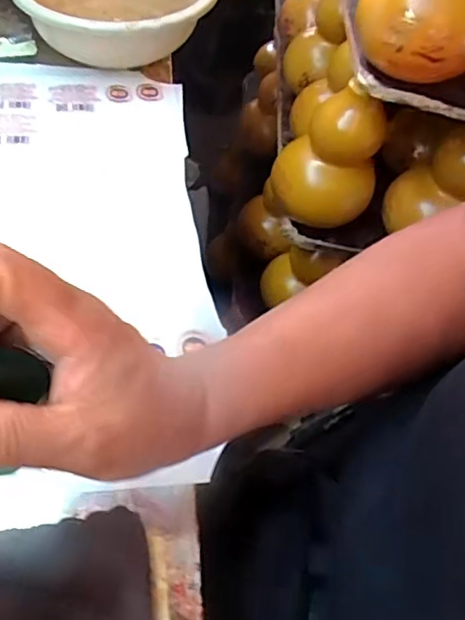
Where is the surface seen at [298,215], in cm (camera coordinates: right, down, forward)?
(6.4, -9.7, 60.8)

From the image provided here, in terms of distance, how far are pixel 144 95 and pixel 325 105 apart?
0.169 m

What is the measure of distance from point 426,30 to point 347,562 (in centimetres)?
36.0

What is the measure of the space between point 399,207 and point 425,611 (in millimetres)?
456

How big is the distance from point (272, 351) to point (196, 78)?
1276 millimetres

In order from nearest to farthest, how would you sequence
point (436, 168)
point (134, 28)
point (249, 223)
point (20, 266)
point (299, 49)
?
1. point (20, 266)
2. point (134, 28)
3. point (436, 168)
4. point (299, 49)
5. point (249, 223)

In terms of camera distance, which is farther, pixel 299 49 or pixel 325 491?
pixel 299 49

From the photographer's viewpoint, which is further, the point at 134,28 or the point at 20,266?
the point at 134,28

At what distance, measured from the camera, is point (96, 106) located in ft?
1.642

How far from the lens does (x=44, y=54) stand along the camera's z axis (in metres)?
0.528

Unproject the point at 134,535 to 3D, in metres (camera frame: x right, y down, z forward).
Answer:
(-0.047, 0.104, 0.265)

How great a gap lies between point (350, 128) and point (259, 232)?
0.283 m

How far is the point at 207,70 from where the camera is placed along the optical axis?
1.495 m

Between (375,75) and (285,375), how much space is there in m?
0.306

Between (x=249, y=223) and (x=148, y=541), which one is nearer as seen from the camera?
(x=148, y=541)

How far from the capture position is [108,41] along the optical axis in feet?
1.583

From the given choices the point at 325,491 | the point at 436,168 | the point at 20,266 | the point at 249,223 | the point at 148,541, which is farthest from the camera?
the point at 249,223

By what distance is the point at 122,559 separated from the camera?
25.8 cm

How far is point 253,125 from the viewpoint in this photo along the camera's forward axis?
3.083 feet

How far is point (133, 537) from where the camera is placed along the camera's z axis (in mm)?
265

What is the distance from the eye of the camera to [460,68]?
452 mm

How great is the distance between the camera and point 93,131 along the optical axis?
489mm

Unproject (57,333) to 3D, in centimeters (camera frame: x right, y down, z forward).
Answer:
(-6.1, 0.8, 19.3)
